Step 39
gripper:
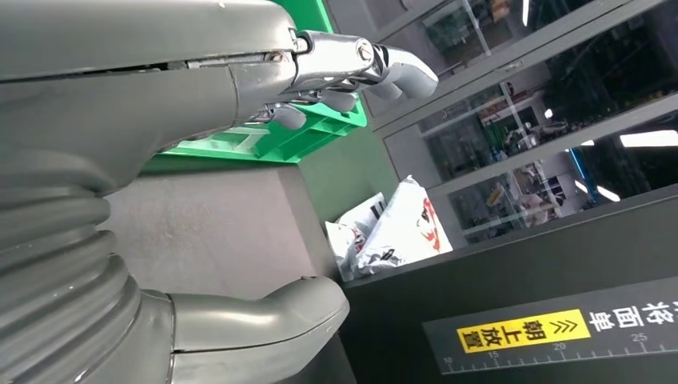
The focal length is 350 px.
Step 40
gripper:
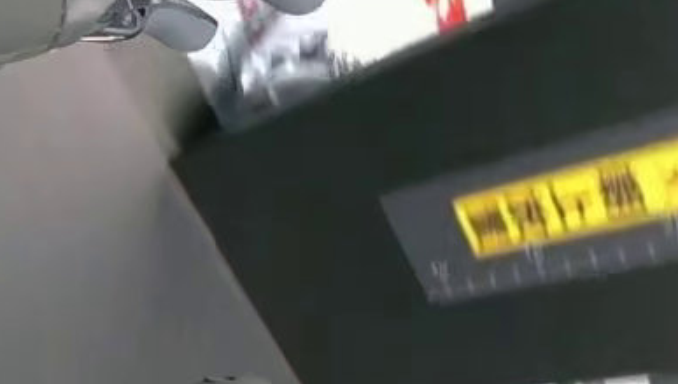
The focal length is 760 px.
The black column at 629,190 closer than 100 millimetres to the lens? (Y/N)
N

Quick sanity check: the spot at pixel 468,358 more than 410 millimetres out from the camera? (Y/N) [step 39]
N

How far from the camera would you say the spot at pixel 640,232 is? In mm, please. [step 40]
That's 262 millimetres.

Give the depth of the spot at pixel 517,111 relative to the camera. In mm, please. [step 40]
About 262 millimetres.

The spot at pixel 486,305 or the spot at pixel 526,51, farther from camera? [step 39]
The spot at pixel 526,51.

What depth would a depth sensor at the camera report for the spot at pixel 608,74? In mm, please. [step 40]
It's roughly 244 millimetres from the lens.

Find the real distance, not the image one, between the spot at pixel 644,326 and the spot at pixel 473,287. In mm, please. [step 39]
Approximately 112 millimetres.

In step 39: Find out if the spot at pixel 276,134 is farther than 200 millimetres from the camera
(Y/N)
Y

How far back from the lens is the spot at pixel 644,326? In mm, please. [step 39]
It's roughly 235 millimetres from the lens.

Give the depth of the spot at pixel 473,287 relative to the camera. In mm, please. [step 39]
The spot at pixel 473,287 sits about 287 millimetres away.

